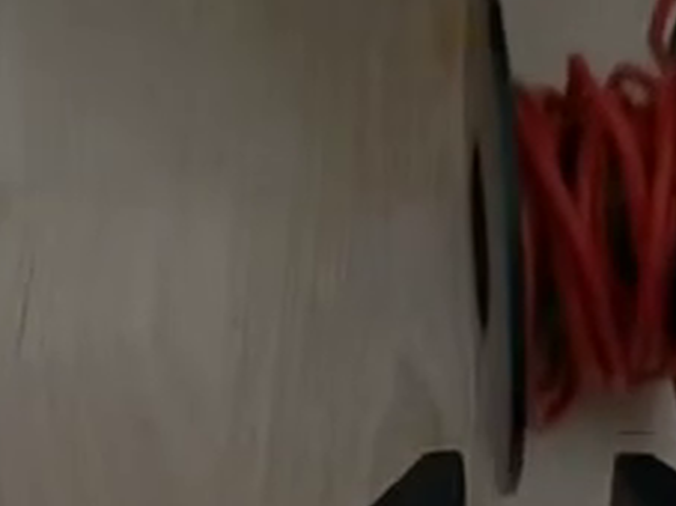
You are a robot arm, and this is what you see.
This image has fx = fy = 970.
Q: Give the depth of the spot at (198, 293) relative to the camera. (Unit: mm) Tell me briefly.
A: Looks like 165 mm.
Q: I'm trying to tell which is farther from the camera, the spot at (582, 34) or the spot at (564, 129). Answer in a sentence.
A: That would be the spot at (582, 34).
Q: Guess how far the spot at (358, 489) is from the lens. (Unit: mm) Tell me briefly.
A: Depth: 153 mm.
Q: For this image, determine the depth of the spot at (52, 379). (Unit: mm) Tell me briefly.
A: Estimated at 163 mm.
Q: How far does the camera sit from the spot at (293, 215)? (Unit: mm) Tell me briefly.
A: 167 mm, roughly.
